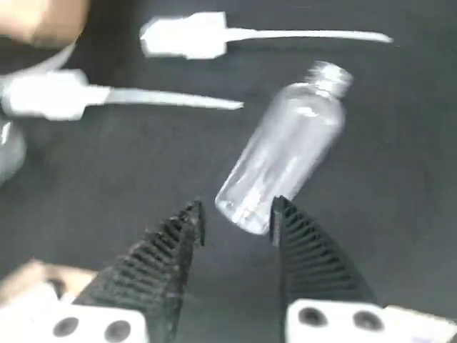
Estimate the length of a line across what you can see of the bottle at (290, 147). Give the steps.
Physical size: about 4.2 cm
Opposite edges: (259, 125), (315, 165)
Apparent size = sqrt((315 - 259)^2 + (165 - 125)^2) = 69 px
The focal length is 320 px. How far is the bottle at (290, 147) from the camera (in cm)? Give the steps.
Depth = focal length * physical size / apparent size = 320 * 4.2 / 69 = 19.5 cm
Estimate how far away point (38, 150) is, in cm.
21.7
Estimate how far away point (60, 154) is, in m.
0.219
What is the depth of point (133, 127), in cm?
21.7
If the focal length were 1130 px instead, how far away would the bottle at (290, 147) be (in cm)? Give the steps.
Depth = focal length * physical size / apparent size = 1130 * 4.2 / 69 = 68.8 cm
